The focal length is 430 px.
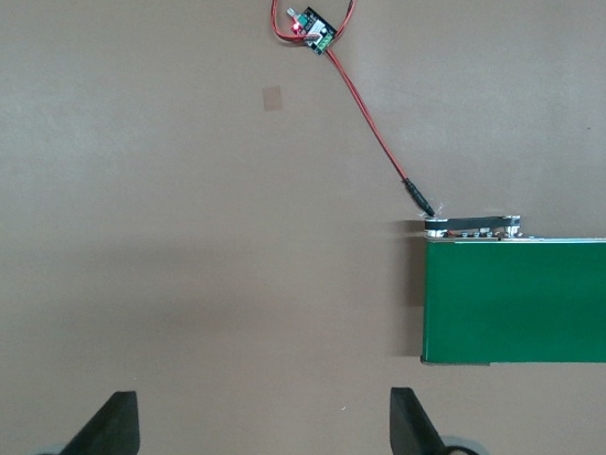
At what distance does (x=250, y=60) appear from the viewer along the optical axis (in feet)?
1.794

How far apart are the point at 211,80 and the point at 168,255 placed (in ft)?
0.786

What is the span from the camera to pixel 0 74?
55.4cm

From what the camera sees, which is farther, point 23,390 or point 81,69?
point 23,390

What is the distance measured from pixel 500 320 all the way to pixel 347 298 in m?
0.191

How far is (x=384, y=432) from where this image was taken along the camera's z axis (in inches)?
23.88

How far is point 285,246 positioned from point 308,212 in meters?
0.056

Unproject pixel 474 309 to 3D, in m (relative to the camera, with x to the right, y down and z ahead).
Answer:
(0.204, 0.098, 0.510)

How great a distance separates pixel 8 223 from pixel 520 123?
27.43 inches

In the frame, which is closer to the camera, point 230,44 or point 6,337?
point 230,44

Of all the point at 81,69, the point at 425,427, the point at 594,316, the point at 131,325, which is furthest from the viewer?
the point at 131,325

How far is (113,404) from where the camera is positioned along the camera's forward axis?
5.26 inches

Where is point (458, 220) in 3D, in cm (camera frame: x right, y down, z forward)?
(18.3, -0.8, 50.7)

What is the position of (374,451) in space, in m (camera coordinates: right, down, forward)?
(0.104, 0.324, 0.611)

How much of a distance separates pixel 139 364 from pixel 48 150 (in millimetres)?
321

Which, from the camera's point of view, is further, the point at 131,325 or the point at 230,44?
the point at 131,325

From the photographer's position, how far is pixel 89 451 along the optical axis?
112mm

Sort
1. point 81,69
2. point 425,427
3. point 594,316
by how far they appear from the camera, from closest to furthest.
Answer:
point 425,427 < point 594,316 < point 81,69

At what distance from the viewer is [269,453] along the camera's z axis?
0.615 meters

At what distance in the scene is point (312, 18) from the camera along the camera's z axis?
53.0 cm

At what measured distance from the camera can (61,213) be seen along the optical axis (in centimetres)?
57.6

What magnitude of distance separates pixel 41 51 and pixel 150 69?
14.6 cm

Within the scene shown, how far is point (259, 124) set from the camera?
21.92 inches
